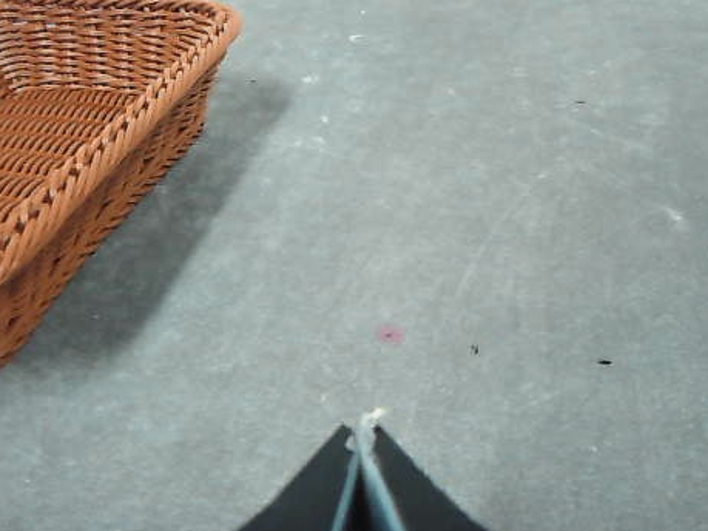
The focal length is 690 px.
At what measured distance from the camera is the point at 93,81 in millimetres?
460

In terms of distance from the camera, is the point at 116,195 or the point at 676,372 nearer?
the point at 676,372

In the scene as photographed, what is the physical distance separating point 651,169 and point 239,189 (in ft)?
0.766

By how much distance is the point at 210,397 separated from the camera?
0.270 meters

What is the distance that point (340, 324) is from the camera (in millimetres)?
301

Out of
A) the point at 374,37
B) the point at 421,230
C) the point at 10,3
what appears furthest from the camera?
the point at 374,37

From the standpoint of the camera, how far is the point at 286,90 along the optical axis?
490mm

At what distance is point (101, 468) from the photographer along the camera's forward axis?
245 mm

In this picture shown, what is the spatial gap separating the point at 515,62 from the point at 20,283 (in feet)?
1.267

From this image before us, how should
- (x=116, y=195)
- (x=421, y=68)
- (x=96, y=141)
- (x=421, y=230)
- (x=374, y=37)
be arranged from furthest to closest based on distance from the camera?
(x=374, y=37)
(x=421, y=68)
(x=421, y=230)
(x=116, y=195)
(x=96, y=141)

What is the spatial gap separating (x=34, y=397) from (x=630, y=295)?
0.839 feet

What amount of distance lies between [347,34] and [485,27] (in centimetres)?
11.1

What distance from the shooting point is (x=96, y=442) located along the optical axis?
0.254 meters

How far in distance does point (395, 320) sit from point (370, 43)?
1.034 feet

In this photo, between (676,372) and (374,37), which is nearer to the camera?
(676,372)

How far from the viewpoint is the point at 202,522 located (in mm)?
228

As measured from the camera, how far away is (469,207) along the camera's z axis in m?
0.371

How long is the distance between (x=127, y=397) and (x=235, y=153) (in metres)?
0.192

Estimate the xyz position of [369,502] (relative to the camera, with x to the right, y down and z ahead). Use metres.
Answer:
(0.002, 0.037, 0.106)

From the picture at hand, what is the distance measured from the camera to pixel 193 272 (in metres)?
0.332

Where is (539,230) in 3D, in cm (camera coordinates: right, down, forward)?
(9.4, -1.8, 35.4)

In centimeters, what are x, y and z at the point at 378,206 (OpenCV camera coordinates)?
(1.3, -3.2, 37.4)

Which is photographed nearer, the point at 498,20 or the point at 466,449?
the point at 466,449
